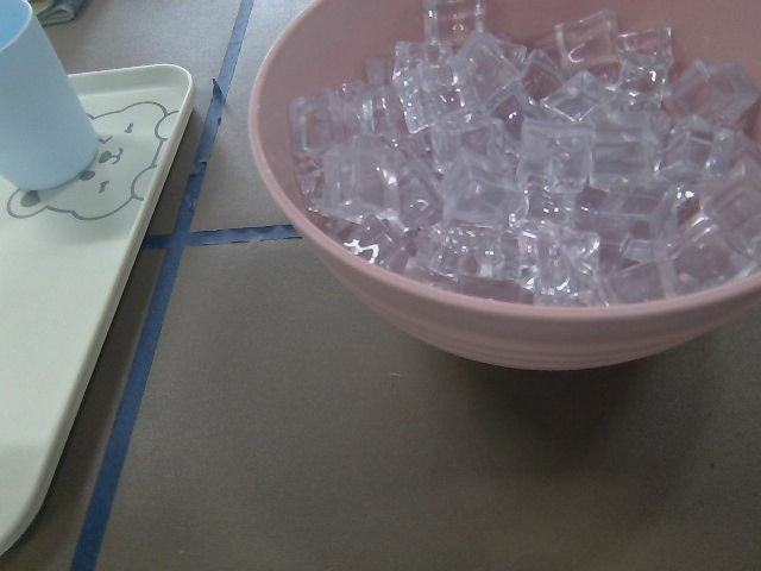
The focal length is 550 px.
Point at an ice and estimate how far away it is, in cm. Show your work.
Location: (450, 20)
Endpoints: (423, 23), (483, 23)
Span in pixels = 483 − 423 = 60 px
Physical span ≈ 2.7 cm
Depth = focal length × physical span ÷ span in pixels = 550 × 2.7 ÷ 60 = 24.8 cm
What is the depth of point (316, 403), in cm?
22.8
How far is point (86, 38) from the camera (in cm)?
43.7
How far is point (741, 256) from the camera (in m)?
0.167
